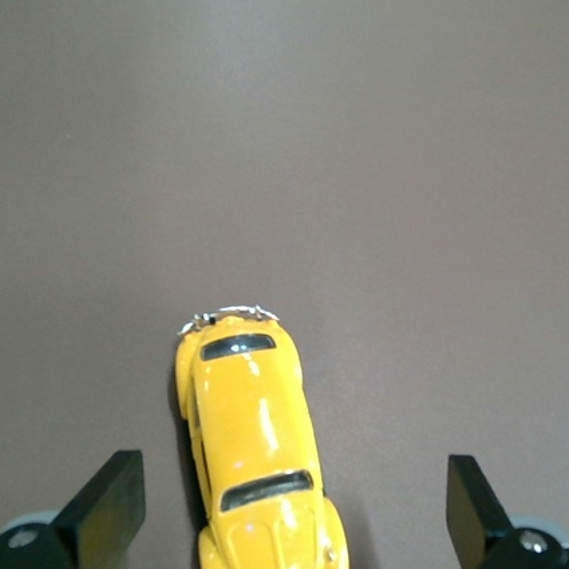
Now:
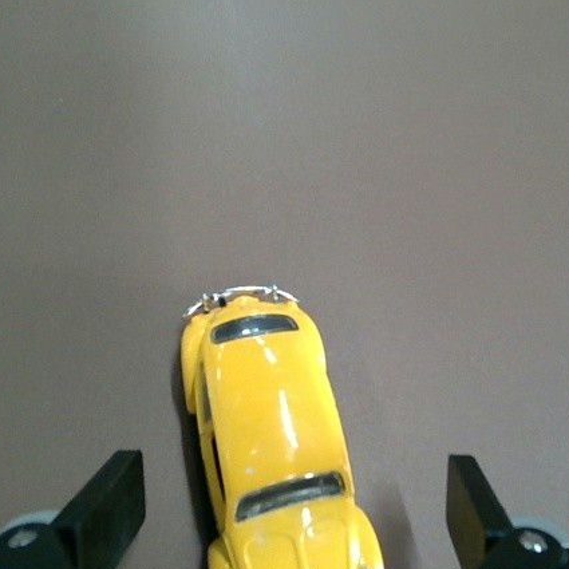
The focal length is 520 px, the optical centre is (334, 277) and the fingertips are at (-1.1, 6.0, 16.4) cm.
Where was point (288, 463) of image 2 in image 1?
[266, 463]
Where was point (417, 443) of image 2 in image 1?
[384, 444]
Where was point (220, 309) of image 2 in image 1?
[210, 328]
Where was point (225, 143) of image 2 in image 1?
[215, 172]
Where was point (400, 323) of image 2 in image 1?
[373, 336]
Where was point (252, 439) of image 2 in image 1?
[235, 442]
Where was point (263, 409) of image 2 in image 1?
[245, 416]
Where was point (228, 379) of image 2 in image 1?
[215, 391]
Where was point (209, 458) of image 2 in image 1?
[199, 458]
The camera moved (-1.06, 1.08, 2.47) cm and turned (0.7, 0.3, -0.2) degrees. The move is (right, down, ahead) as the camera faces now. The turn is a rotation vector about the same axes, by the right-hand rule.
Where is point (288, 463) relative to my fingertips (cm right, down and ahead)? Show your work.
Match in image 1: (266, 463)
Lens distortion: small
With the camera's turn undone = (266, 463) rotated by (-0.7, -0.3, 0.2) degrees = (262, 470)
Shift in x = 262 - 288 = -26 px
Pixels from centre = 262 - 334 = -72 px
Depth = (focal length * move right - pixels from centre * move ahead) / shift = (520 * (-1.06) - (-72) * 2.47) / (-26) = (-551.2 - (-177.84)) / (-26) = -373.36 / (-26) = 14.4 cm
Right of the camera = (x - centre x) * depth / focal length = (288 - 334) * 14.4 / 520 = -1.3 cm
Down from the camera = (y - centre y) * depth / focal length = (463 - 277) * 14.4 / 520 = 5.2 cm
Offset = (right, down, depth) - fingertips = (-1.3, 5.2, 14.4) - (-1.1, 6.0, 16.4) = (-0.2, -0.8, -2.0) cm
If I closed now, would that point be between the fingertips? maybe
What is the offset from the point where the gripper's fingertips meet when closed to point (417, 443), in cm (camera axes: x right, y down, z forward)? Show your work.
Match in image 1: (384, 444)
Lens distortion: small
With the camera's turn undone = (384, 444) rotated by (-0.7, -0.3, 0.2) degrees = (381, 451)
Shift in x = 381 - 417 = -36 px
Pixels from centre = 381 - 334 = 47 px
Depth = (focal length * move right - pixels from centre * move ahead) / shift = (520 * (-1.06) - 47 * 2.47) / (-36) = (-551.2 - 116.09) / (-36) = -667.29 / (-36) = 18.5 cm
Right of the camera = (x - centre x) * depth / focal length = (417 - 334) * 18.5 / 520 = 3.0 cm
Down from the camera = (y - centre y) * depth / focal length = (443 - 277) * 18.5 / 520 = 5.9 cm
Offset = (right, down, depth) - fingertips = (3.0, 5.9, 18.5) - (-1.1, 6.0, 16.4) = (4.1, -0.1, 2.1) cm
If I closed now, would that point be between the fingertips? no
